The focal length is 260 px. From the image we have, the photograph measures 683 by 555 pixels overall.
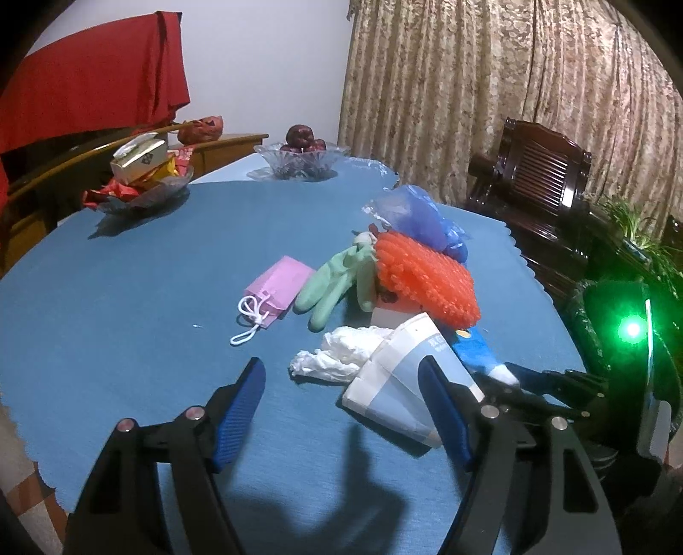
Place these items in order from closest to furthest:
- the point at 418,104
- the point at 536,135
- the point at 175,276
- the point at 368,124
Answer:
the point at 175,276
the point at 536,135
the point at 418,104
the point at 368,124

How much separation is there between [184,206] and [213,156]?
34.71 inches

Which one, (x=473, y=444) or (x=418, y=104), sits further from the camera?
(x=418, y=104)

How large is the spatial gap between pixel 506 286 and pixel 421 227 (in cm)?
20.1

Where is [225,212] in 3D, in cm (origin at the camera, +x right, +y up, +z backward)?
(-22.0, 14.7, -44.4)

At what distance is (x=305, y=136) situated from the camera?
618 mm

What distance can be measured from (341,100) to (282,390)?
9.043ft

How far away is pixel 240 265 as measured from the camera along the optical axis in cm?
31.4

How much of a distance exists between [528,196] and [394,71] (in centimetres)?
156.1

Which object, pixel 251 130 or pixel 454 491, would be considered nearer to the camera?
pixel 454 491

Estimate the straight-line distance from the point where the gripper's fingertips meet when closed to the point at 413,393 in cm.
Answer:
5.6

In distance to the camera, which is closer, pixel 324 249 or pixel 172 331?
pixel 172 331

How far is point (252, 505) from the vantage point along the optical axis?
0.113m

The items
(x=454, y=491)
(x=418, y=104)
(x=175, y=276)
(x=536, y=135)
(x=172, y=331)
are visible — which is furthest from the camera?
(x=418, y=104)

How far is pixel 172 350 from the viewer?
7.82 inches

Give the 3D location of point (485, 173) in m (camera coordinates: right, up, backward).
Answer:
(0.741, 0.603, -1.101)

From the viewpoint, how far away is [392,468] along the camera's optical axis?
0.143 metres

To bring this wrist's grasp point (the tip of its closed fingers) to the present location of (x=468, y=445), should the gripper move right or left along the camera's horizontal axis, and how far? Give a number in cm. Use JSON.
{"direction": "right", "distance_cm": 3.8}

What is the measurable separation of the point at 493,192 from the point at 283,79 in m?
1.746

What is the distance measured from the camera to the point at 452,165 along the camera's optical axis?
1.878 metres

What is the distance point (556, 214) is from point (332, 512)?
1.969 meters

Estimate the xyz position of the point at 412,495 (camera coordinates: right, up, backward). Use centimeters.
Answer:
(4.6, -13.3, -12.6)

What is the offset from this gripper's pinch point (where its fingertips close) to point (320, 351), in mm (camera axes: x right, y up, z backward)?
(-15, -10, -57)

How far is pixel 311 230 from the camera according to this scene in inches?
15.85

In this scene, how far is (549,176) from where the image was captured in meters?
1.242

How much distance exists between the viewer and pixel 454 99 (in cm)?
156.2

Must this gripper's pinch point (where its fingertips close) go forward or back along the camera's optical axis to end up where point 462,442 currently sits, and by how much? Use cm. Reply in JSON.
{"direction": "back", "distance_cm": 6.8}
